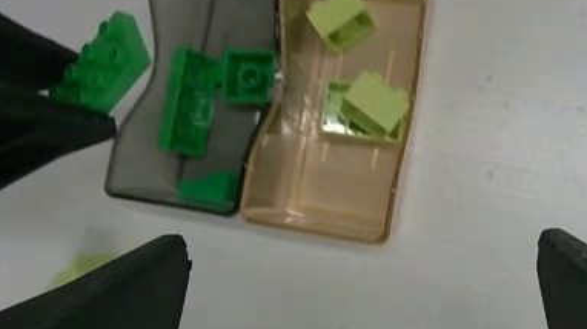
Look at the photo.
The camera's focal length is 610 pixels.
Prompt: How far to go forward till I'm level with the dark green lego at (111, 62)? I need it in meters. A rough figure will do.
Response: Around 0.15 meters to go.

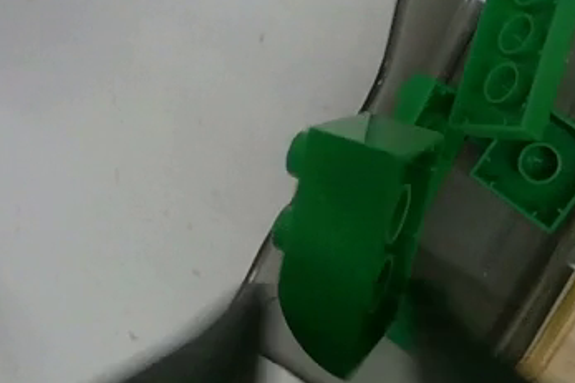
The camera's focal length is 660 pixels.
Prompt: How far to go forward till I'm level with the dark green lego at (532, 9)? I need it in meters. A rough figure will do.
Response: Around 0.09 meters to go.

